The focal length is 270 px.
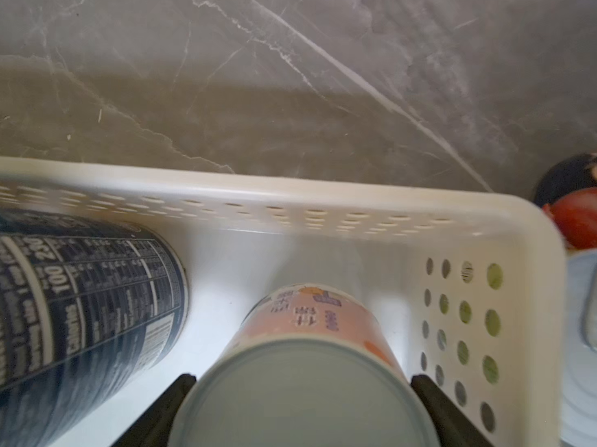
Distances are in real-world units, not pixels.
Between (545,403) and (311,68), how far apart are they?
180 millimetres

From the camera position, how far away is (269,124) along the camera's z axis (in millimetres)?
171

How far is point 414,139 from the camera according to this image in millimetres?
169

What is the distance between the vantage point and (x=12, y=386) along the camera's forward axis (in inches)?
2.55

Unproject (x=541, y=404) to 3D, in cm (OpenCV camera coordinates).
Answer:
(7.2, 5.1, 8.0)

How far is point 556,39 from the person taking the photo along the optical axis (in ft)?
0.565

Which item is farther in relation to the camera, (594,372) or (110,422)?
(110,422)

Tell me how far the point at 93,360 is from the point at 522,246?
142 mm

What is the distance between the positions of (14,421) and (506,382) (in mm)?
140

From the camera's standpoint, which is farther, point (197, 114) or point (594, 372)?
point (197, 114)

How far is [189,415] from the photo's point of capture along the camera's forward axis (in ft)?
0.222

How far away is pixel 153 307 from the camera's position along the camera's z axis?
0.126m

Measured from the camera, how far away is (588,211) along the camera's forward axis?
12.8 centimetres

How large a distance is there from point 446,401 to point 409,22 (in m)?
0.193

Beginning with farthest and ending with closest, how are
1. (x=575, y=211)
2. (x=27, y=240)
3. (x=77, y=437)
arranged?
(x=77, y=437) → (x=575, y=211) → (x=27, y=240)

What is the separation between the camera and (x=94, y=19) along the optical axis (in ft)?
0.586

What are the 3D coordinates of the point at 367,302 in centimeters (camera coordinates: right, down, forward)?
(4.0, 4.3, 15.7)

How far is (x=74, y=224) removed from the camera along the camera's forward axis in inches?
4.11

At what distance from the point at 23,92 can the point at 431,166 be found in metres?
0.258

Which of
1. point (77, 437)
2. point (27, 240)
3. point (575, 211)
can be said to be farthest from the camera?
point (77, 437)

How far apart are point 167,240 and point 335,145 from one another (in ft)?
0.376

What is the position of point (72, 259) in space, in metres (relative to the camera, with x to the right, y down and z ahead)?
(-0.075, 0.011, 0.090)
